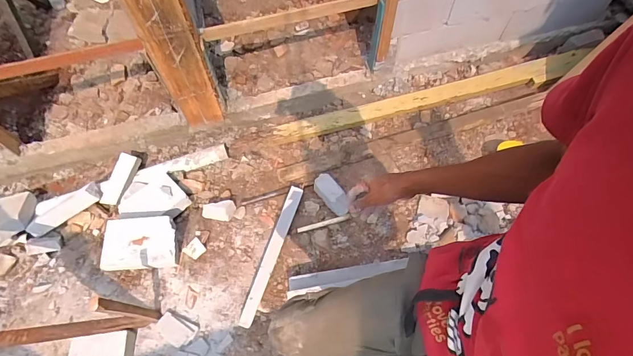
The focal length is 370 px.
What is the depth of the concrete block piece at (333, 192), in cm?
163.4
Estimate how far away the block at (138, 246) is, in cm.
151.0
